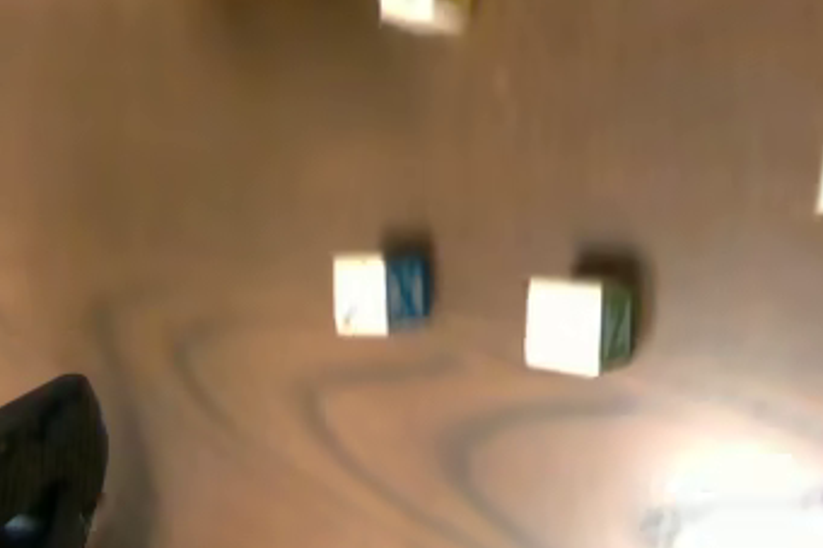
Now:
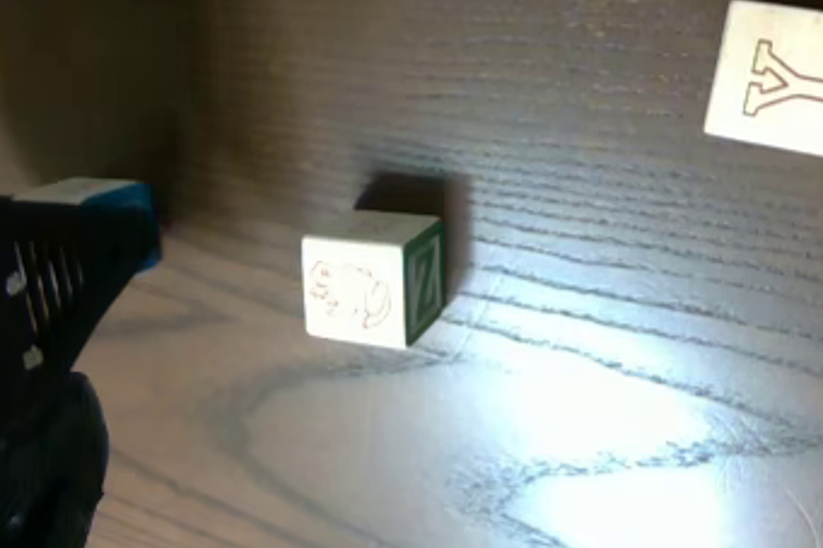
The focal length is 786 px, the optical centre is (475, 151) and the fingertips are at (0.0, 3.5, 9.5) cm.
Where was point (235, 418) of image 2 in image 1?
[462, 452]
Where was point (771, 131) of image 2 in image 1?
out of view
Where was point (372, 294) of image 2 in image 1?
[576, 328]
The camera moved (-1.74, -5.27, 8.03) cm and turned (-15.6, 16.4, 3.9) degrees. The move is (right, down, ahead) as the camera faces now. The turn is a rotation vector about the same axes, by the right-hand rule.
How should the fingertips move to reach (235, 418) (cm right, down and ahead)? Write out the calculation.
In image 1: (462, 452)
Lens distortion: small
Corrected for the turn = (462, 452) rotated by (15.6, -16.4, -3.9) degrees = (250, 239)
Disparity in y = 239 - 418 = -179 px
Pixels from centre = 239 - 151 = 88 px
Depth = (focal length * move down - pixels from centre * move ahead) / disparity = (786 * (-5.27) - 88 * 8.03) / (-179) = (-4142.22 - 706.64) / (-179) = -4848.86 / (-179) = 27.1 cm
Right of the camera = (x - centre x) * depth / focal length = (235 - 475) * 27.1 / 786 = -8.3 cm
Down from the camera = (y - centre y) * depth / focal length = (418 - 151) * 27.1 / 786 = 9.2 cm
From the fingertips = (right, down, depth) - fingertips = (-8.3, 9.2, 27.1) - (0.0, 3.5, 9.5) = (-8.3, 5.7, 17.6) cm
Would the fingertips close on that exact spot? no
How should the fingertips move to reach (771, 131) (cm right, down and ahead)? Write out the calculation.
In image 1: out of view, so can't triangulate
Estimated depth ~ 16.9 cm
Right of the camera = (x - centre x) * depth / focal length = (771 - 475) * 16.9 / 786 = 6.4 cm
Down from the camera = (y - centre y) * depth / focal length = (131 - 151) * 16.9 / 786 = -0.4 cm
From the fingertips = (right, down, depth) - fingertips = (6.4, -0.4, 16.9) - (0.0, 3.5, 9.5) = (6.4, -3.9, 7.4) cm
Would the fingertips close on that exact spot? no
